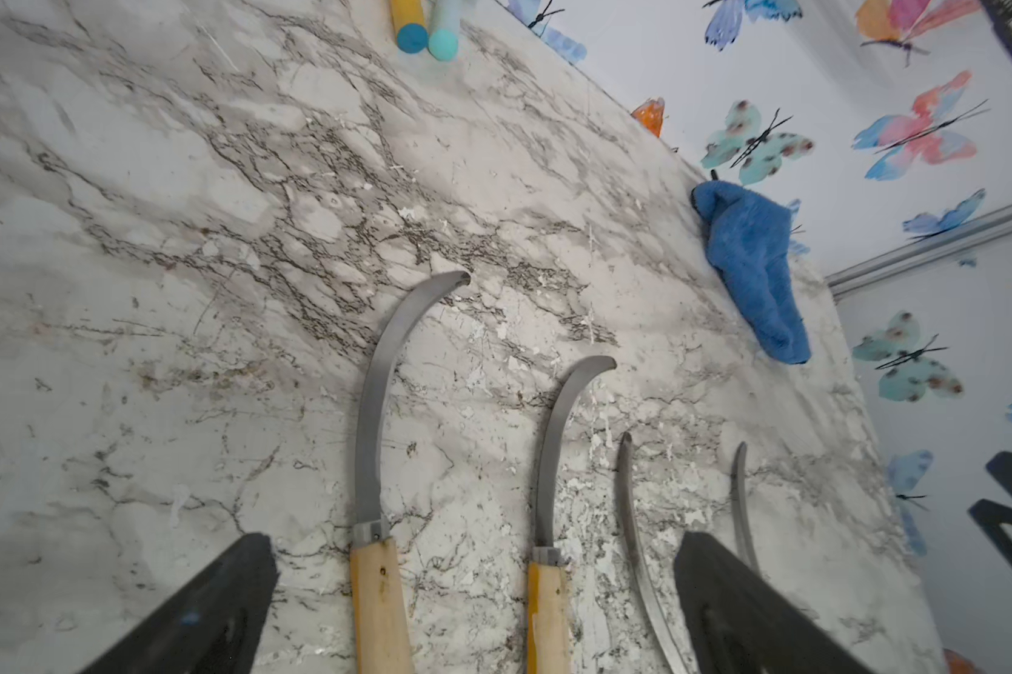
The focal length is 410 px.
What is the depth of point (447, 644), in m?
0.202
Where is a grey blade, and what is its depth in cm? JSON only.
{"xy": [625, 502], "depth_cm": 28.8}
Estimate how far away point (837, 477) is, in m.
0.486
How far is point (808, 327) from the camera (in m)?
0.608
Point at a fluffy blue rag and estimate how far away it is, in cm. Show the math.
Pixel: (746, 250)
Opposite edges: (735, 185), (779, 360)
Size in pixels = √((779 − 735)² + (360 − 185)²) = 180 px
Actual size ≈ 20.2 cm
Depth = focal length × actual size / size in pixels = 410 × 20.2 / 180 = 46.0 cm
